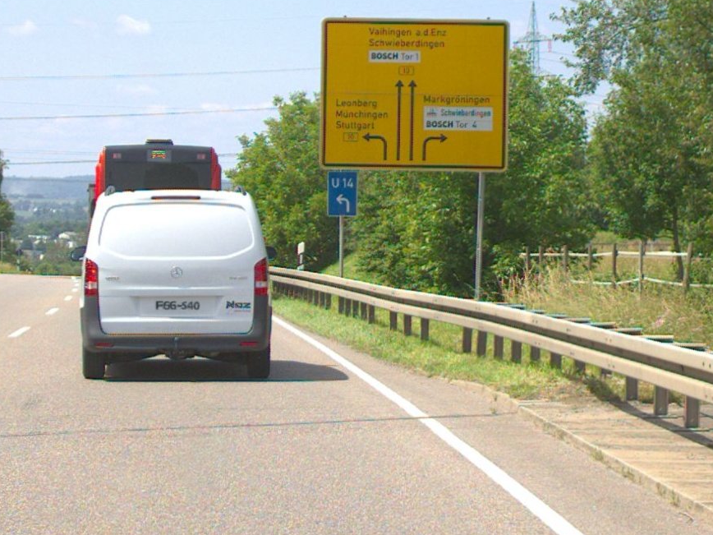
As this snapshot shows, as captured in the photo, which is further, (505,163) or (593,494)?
(505,163)

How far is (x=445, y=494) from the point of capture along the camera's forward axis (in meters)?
16.0

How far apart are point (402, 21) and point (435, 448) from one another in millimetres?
37744

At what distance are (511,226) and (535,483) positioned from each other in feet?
159

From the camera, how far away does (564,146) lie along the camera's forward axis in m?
65.0

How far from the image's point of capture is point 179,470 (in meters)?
17.5

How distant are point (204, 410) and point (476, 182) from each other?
4454 centimetres

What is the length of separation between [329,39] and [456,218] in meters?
8.97

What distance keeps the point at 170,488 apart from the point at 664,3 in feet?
76.0

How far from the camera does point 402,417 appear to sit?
73.5 ft

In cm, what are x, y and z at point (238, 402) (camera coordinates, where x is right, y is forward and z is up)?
(-101, 2411, -115)

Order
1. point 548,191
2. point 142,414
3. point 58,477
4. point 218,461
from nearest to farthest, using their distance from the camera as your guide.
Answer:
point 58,477 → point 218,461 → point 142,414 → point 548,191

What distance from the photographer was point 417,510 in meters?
15.1

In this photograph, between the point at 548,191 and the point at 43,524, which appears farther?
the point at 548,191

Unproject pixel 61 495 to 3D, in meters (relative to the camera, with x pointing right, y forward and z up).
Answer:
(-1.66, 15.77, -1.27)

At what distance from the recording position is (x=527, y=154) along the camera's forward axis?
186ft

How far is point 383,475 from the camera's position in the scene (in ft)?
56.3

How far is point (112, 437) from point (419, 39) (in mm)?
37066

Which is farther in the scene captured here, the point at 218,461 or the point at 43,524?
the point at 218,461

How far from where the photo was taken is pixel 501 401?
24.5 m

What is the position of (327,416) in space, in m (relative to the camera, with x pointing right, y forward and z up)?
(-0.23, 22.50, -1.18)

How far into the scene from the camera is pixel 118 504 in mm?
15310

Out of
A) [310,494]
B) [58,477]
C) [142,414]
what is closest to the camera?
[310,494]
